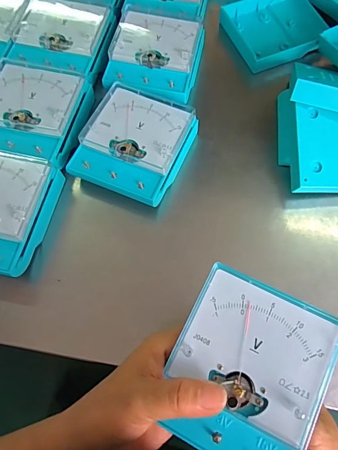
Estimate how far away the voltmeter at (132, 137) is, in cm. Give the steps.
Edge pixels: (154, 96), (112, 191)
Actual span ≈ 11.3 cm
Span in pixels = √((154 − 112)² + (191 − 96)²) = 104 px
Focal length ≈ 340 px
Distance = focal length × actual span / span in pixels = 340 × 11.3 / 104 = 36.9 cm
